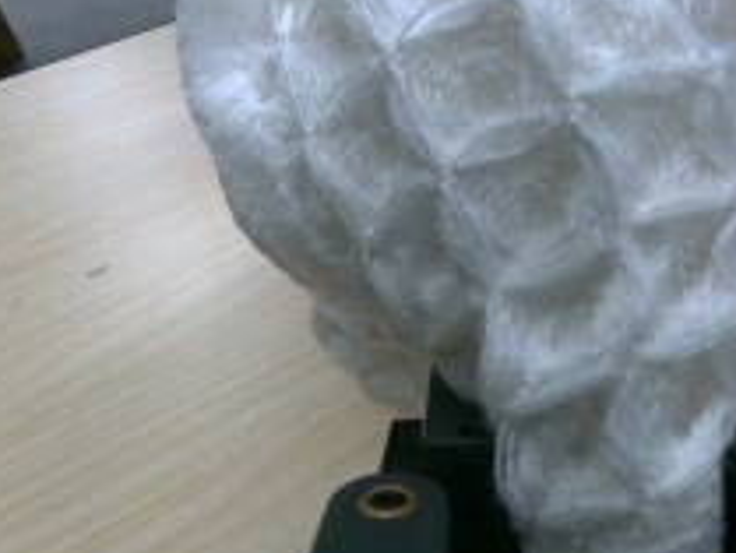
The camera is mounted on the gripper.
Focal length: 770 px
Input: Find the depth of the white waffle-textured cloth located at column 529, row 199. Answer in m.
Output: 0.065 metres
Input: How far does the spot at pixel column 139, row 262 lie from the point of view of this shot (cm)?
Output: 33.5 centimetres
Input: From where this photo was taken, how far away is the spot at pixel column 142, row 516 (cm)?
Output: 24.3 centimetres
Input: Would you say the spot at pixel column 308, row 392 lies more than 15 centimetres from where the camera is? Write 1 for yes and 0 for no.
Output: 1
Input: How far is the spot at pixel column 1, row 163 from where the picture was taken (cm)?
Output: 41.2 centimetres
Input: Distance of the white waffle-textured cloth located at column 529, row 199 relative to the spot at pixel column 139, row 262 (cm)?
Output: 28.9 centimetres
